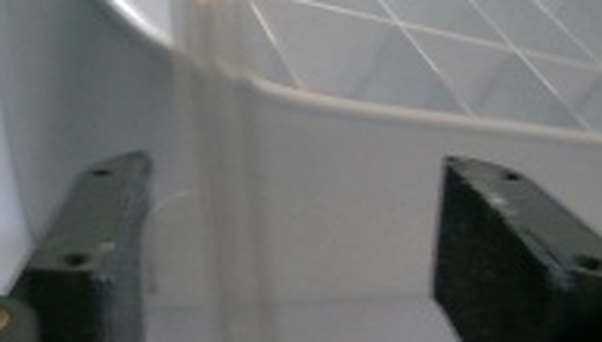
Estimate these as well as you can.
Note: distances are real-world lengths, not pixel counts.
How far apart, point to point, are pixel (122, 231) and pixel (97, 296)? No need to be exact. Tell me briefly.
Pixel (122, 231) and pixel (97, 296) are 0.01 meters apart.

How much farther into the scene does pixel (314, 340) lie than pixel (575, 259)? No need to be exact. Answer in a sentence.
Pixel (314, 340) is farther from the camera than pixel (575, 259) by 0.11 meters.

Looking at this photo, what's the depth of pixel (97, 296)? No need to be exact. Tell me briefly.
Pixel (97, 296) sits 0.07 meters from the camera.

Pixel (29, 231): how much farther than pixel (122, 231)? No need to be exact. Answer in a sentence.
With pixel (122, 231) set to zero depth, pixel (29, 231) sits at 0.09 meters.

